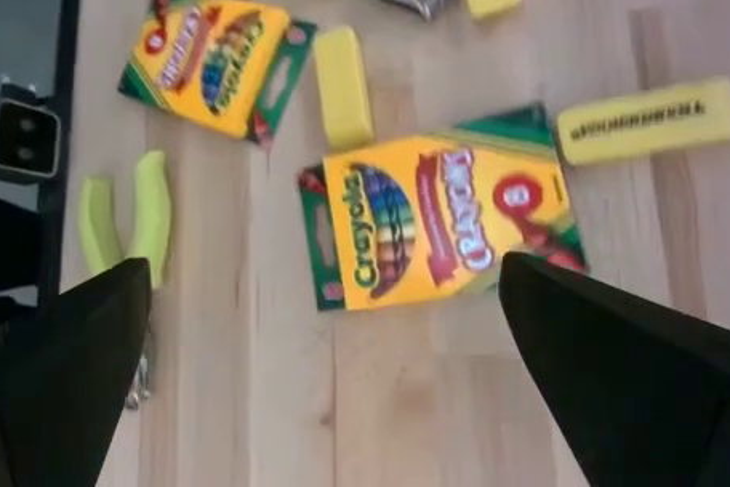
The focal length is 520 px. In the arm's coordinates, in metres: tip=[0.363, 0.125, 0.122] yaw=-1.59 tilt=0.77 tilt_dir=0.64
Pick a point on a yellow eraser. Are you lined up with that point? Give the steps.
Yellow eraser: pixel (684, 116)
Spot straight below the gripper: (464, 298)
Error right in the image: about 0.080 m
Error up in the image: about 0.062 m
Image right, in the arm's axes = (cos(yaw), sin(yaw)) = (cos(-1.59), sin(-1.59)) = (-0.019, -1.000)
Image up, in the arm's axes = (-sin(yaw), cos(yaw)) = (1.000, -0.019)
Move = error right * image right + error up * image up = 0.080 * (-0.019, -1.000) + 0.062 * (1.000, -0.019) = (0.060, -0.081) m
New position = tip + move = (0.363, 0.125) + (0.060, -0.081) = (0.423, 0.044) m
Length of the move = sqrt(0.060^2 + (-0.081)^2) = 0.101 m
Lined up (within 0.02 m)? 0.101 >= 0.02, so no
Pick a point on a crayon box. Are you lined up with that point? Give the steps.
Crayon box: pixel (425, 204)
Spot straight below the gripper: (464, 298)
Error right in the image: about -0.013 m
Error up in the image: about 0.039 m
Image right, in the arm's axes = (cos(yaw), sin(yaw)) = (cos(-1.59), sin(-1.59)) = (-0.019, -1.000)
Image up, in the arm's axes = (-sin(yaw), cos(yaw)) = (1.000, -0.019)
Move = error right * image right + error up * image up = -0.013 * (-0.019, -1.000) + 0.039 * (1.000, -0.019) = (0.039, 0.012) m
New position = tip + move = (0.363, 0.125) + (0.039, 0.012) = (0.402, 0.137) m
Length of the move = sqrt(0.039^2 + 0.012^2) = 0.041 m
Lined up (within 0.02 m)? 0.041 >= 0.02, so no
